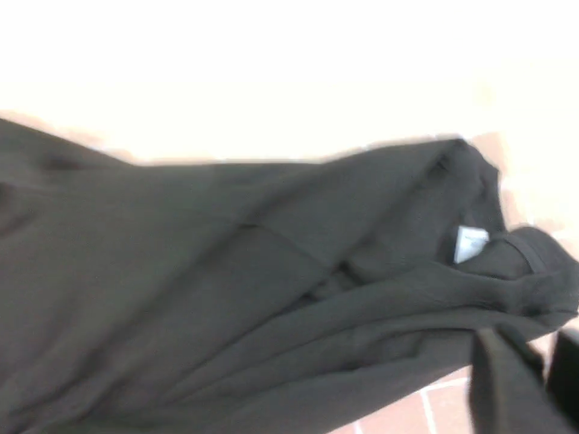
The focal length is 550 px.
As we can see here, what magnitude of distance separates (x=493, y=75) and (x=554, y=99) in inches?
1.74

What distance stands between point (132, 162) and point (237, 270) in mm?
98

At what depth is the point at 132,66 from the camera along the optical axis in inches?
14.24

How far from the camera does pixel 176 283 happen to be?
36.3 cm

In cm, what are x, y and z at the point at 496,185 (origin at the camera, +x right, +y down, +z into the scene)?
(13.8, -2.1, 35.9)

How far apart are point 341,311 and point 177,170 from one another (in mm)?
141

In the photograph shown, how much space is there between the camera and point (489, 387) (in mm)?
87

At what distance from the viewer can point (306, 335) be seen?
35.8 centimetres

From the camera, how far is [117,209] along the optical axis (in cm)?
36.6

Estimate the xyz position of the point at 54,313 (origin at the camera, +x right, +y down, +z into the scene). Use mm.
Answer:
(-151, 62, 365)

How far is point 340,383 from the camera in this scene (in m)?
0.35

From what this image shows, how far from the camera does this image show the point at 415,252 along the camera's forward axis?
357 millimetres

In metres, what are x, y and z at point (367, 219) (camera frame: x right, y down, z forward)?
(0.051, 0.002, 0.357)

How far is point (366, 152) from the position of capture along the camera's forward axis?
0.36m

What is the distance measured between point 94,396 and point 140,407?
0.096ft

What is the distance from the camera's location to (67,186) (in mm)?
366

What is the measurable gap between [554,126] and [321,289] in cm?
19.0

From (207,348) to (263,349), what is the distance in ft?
0.12
